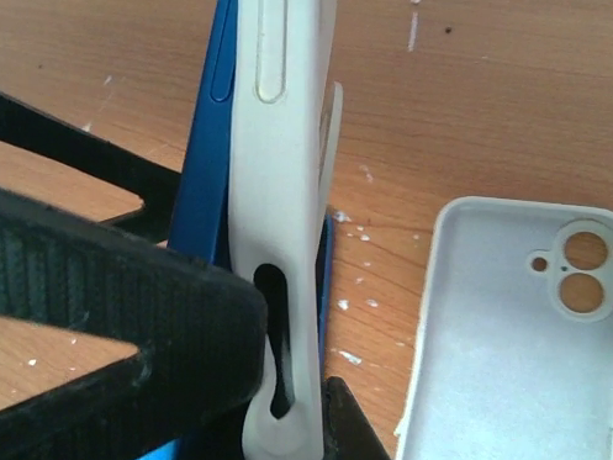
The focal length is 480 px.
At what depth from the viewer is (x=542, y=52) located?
23.0cm

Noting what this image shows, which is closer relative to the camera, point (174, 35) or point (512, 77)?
point (512, 77)

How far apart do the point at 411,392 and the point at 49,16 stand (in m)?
0.372

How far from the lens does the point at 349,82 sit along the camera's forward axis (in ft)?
0.853

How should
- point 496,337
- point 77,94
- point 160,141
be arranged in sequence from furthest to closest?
point 77,94, point 160,141, point 496,337

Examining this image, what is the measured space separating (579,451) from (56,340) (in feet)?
0.889

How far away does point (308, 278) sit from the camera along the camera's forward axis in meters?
0.068

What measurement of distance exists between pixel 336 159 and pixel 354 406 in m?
0.184

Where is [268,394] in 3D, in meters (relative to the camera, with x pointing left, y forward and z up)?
(0.005, 0.065, -0.022)

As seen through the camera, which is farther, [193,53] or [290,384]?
[193,53]

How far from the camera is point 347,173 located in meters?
0.247

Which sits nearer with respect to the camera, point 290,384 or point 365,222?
point 290,384

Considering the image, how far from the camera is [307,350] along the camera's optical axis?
6.7cm

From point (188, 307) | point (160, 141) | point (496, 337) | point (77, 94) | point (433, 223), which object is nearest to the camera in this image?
point (188, 307)

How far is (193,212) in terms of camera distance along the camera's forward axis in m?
0.079

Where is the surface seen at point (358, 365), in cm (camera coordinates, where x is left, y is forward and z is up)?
(-2.3, 22.1, -6.2)

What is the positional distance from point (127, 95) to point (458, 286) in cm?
23.7

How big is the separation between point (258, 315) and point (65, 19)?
382 millimetres

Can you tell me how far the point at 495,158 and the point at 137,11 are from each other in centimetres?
25.9

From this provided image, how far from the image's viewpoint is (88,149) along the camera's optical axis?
0.127 metres

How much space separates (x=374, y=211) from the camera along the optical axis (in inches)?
9.33

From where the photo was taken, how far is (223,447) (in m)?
0.066

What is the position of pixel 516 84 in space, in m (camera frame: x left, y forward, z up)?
(-0.098, 0.230, 0.068)
